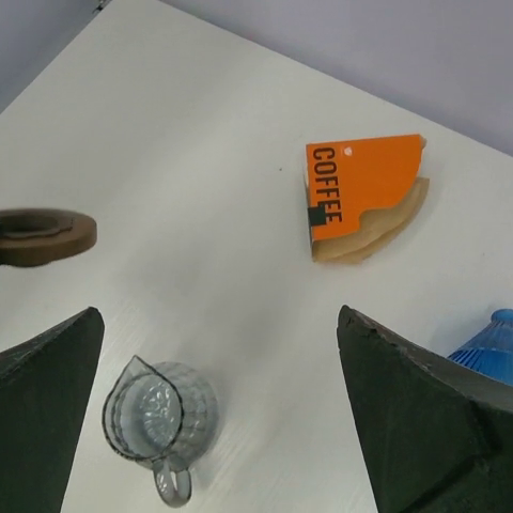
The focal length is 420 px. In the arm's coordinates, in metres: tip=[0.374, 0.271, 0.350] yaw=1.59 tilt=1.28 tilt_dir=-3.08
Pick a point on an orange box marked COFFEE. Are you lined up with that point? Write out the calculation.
Orange box marked COFFEE: pixel (364, 182)
Where the gripper would land if lowered straight down: (265, 399)
Offset right in the picture ≈ 0.120 m
Offset up in the picture ≈ 0.220 m
Picture right, in the arm's axes = (cos(yaw), sin(yaw)) = (cos(1.59), sin(1.59)) = (-0.019, 1.000)
Picture up, in the arm's axes = (-sin(yaw), cos(yaw)) = (-1.000, -0.019)
Move = offset right × picture right + offset up × picture up = 0.120 × (-0.019, 1.000) + 0.220 × (-1.000, -0.019) = (-0.222, 0.116) m
Target = tip + move = (0.374, 0.271) + (-0.222, 0.116) = (0.152, 0.387) m
Length of the move = √((-0.222)² + 0.116²) = 0.250 m
Lined up (within 0.02 m)? 0.250 ≥ 0.02, so no
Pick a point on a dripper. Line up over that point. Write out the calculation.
Dripper: pixel (507, 351)
Where the gripper would land if lowered straight down: (265, 399)
Offset right in the picture ≈ 0.233 m
Offset up in the picture ≈ 0.036 m
Picture right, in the arm's axes = (cos(yaw), sin(yaw)) = (cos(1.59), sin(1.59)) = (-0.019, 1.000)
Picture up, in the arm's axes = (-sin(yaw), cos(yaw)) = (-1.000, -0.019)
Move = offset right × picture right + offset up × picture up = 0.233 × (-0.019, 1.000) + 0.036 × (-1.000, -0.019) = (-0.040, 0.232) m
Target = tip + move = (0.374, 0.271) + (-0.040, 0.232) = (0.334, 0.503) m
Length of the move = √((-0.040)² + 0.232²) = 0.235 m
Lined up to begin with (within 0.02 m)? 0.235 ≥ 0.02, so no
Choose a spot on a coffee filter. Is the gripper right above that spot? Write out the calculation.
Coffee filter: pixel (383, 233)
Where the gripper would land if lowered straight down: (265, 399)
Offset right in the picture ≈ 0.136 m
Offset up in the picture ≈ 0.166 m
Picture right, in the arm's axes = (cos(yaw), sin(yaw)) = (cos(1.59), sin(1.59)) = (-0.019, 1.000)
Picture up, in the arm's axes = (-sin(yaw), cos(yaw)) = (-1.000, -0.019)
Move = offset right × picture right + offset up × picture up = 0.136 × (-0.019, 1.000) + 0.166 × (-1.000, -0.019) = (-0.169, 0.133) m
Target = tip + move = (0.374, 0.271) + (-0.169, 0.133) = (0.205, 0.404) m
Length of the move = √((-0.169)² + 0.133²) = 0.215 m
Lined up (within 0.02 m)? 0.215 ≥ 0.02, so no
